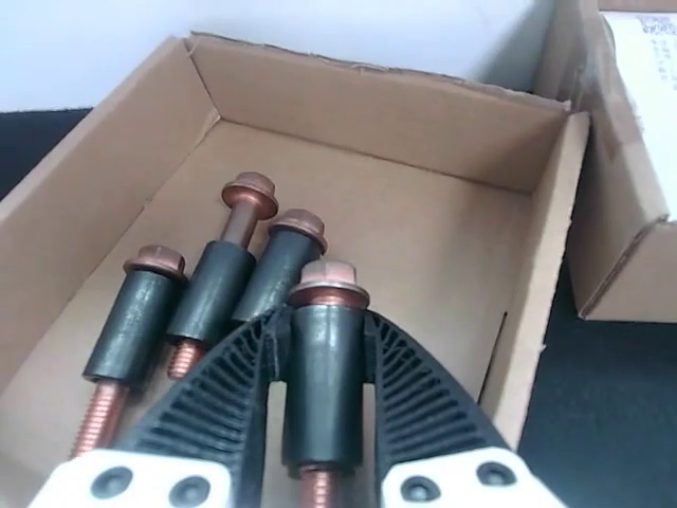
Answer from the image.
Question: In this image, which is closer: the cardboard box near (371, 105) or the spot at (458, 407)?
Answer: The spot at (458, 407)

